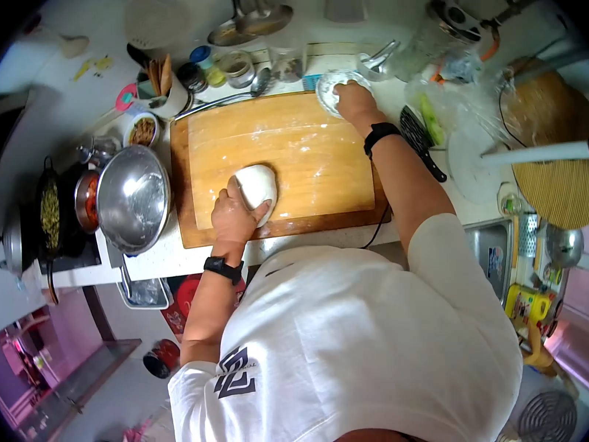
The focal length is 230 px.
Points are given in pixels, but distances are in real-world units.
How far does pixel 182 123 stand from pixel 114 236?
1.249 ft

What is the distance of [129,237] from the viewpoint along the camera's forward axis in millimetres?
557

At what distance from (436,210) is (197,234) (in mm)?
552

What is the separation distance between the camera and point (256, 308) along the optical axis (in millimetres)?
267

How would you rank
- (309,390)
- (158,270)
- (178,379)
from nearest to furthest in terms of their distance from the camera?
1. (309,390)
2. (178,379)
3. (158,270)

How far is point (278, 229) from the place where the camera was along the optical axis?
0.574m

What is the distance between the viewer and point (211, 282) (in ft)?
1.247

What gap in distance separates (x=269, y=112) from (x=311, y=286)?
1.496 ft

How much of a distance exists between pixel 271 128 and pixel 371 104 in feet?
0.829

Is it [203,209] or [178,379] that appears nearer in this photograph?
[178,379]

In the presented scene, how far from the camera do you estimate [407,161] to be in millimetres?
297

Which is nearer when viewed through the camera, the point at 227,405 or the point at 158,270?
the point at 227,405

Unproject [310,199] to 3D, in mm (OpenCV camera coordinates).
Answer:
(40, -52, 545)

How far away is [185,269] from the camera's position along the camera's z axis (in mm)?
615

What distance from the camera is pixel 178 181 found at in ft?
1.843

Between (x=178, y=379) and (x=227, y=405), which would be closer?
(x=227, y=405)

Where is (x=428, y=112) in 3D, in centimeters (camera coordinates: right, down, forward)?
(38.9, -32.6, 52.5)

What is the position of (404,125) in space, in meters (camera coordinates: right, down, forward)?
(0.305, -0.273, 0.542)

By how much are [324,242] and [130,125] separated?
0.688 metres

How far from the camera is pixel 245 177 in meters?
0.481

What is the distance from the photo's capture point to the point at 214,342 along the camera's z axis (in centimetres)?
30.5

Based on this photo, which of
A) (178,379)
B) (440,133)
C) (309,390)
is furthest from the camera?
(440,133)

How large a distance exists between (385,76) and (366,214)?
1.416 ft
